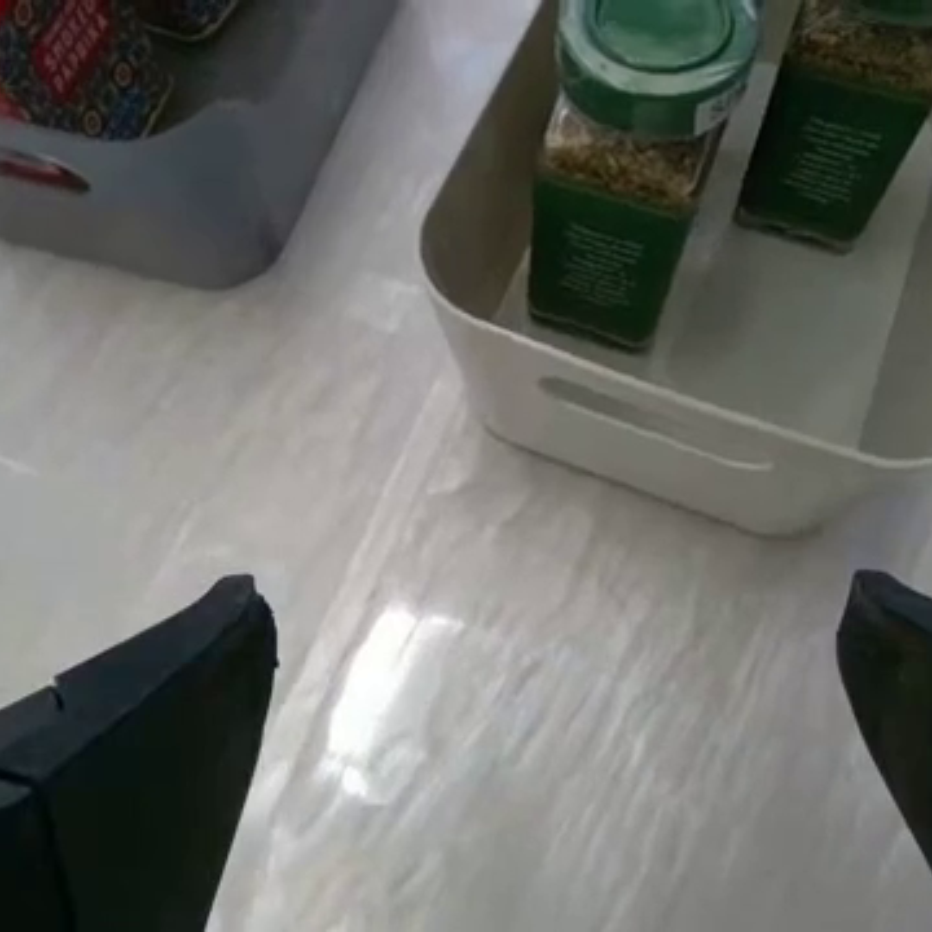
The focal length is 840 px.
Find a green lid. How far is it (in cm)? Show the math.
Pixel: (653, 53)
Edges: (560, 68), (749, 68)
Apparent size = 749 - 560 = 189 px
Actual size ≈ 4.1 cm
Depth = focal length · actual size / apparent size = 840 · 4.1 / 189 = 18.2 cm
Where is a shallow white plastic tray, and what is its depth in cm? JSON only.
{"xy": [790, 399], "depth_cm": 26.7}
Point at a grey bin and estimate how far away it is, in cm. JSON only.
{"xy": [169, 205], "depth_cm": 24.7}
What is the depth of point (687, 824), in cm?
22.8
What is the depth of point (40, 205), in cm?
26.5
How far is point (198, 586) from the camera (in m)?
0.258
